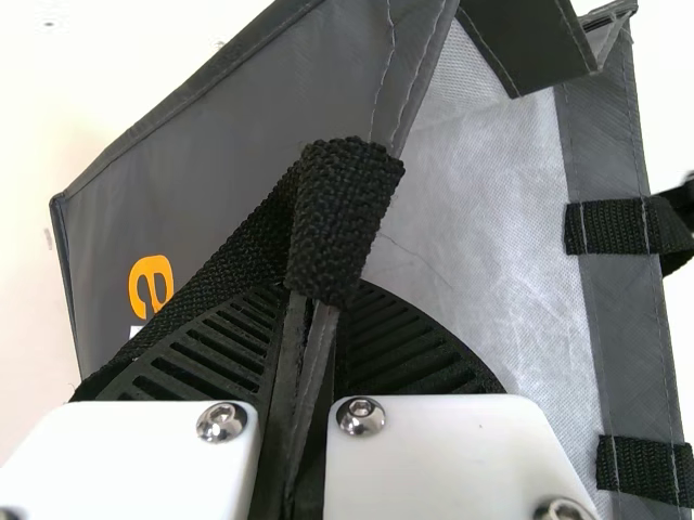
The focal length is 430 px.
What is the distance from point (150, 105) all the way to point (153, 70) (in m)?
0.052

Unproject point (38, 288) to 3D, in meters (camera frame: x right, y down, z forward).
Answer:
(-0.305, 0.029, 0.416)

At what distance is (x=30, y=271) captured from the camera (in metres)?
0.416

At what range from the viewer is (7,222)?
414 millimetres

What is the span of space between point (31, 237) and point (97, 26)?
272 mm

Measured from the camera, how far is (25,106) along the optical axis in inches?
17.38

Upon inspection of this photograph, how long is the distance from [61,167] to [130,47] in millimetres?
188

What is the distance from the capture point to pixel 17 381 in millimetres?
390

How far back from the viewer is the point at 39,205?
0.432 meters

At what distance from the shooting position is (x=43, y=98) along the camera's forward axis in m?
0.454

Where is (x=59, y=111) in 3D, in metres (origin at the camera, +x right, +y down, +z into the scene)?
(-0.315, -0.162, 0.460)

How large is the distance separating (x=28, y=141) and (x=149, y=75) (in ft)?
0.554

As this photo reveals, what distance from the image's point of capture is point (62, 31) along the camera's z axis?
18.91 inches

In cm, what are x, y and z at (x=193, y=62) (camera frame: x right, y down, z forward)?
(-21.0, -26.9, 57.6)

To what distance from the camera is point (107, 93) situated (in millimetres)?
496

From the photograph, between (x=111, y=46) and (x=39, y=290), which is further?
(x=111, y=46)

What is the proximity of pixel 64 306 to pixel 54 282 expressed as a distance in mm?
26

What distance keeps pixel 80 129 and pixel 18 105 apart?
0.185 ft

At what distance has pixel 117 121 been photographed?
0.498 meters

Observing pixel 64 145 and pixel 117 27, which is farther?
pixel 117 27
